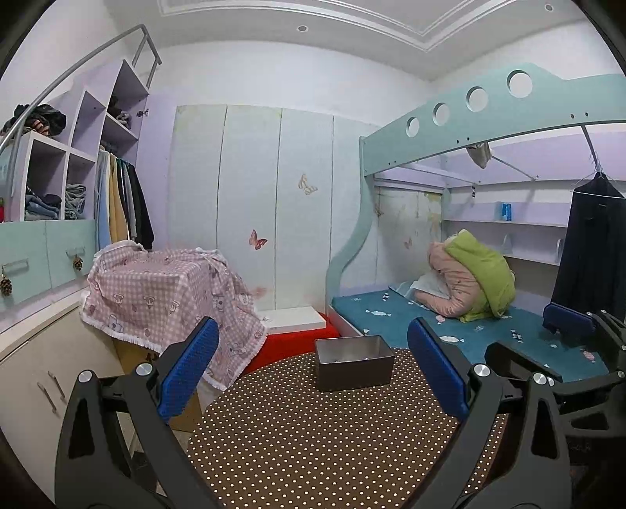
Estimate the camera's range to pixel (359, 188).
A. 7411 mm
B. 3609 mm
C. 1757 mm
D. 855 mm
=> C.
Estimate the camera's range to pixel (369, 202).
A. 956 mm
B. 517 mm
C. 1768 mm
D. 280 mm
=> C.
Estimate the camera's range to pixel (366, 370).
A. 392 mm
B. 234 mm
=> A.
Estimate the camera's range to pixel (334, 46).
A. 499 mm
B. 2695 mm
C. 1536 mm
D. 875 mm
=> C.
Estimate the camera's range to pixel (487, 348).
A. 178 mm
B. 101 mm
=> B.
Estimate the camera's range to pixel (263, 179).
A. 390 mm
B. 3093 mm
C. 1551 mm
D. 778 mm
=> C.
